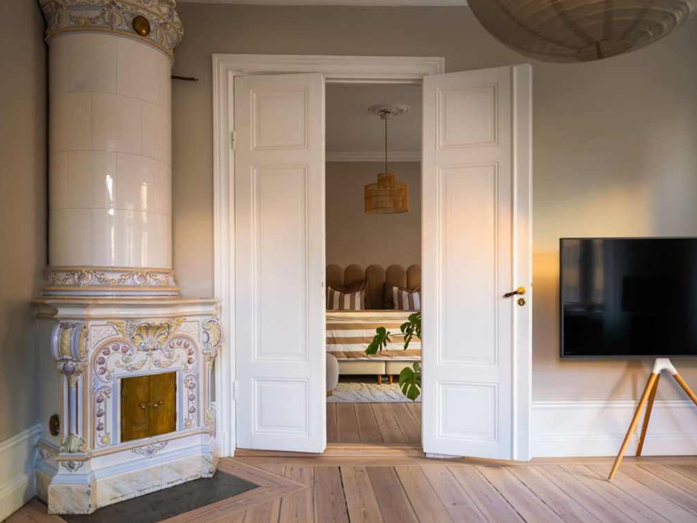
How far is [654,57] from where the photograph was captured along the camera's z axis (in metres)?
3.02

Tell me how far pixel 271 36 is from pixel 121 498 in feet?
8.82

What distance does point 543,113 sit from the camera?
9.90 ft

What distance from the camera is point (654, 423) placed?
9.86 feet

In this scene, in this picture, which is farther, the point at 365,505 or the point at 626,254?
the point at 626,254

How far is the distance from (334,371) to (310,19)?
270 cm

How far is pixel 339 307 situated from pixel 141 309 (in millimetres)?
4125

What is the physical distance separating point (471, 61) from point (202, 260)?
2.07 meters

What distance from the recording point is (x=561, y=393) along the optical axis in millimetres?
2990

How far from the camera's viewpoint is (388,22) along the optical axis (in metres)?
3.03

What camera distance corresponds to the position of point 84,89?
2.45 meters

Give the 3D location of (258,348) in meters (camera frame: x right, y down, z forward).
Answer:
(-0.55, 0.53, 2.98)

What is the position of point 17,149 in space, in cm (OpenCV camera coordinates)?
(-160, -54, 237)

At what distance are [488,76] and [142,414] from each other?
104 inches

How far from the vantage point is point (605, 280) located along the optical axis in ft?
9.06

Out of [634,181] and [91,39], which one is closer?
[91,39]

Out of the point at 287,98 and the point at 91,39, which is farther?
the point at 287,98

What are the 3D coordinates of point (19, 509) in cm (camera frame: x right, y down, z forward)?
(-152, 114, 226)

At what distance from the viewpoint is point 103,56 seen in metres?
2.46

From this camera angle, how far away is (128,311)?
7.71 ft

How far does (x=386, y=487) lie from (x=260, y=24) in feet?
9.09
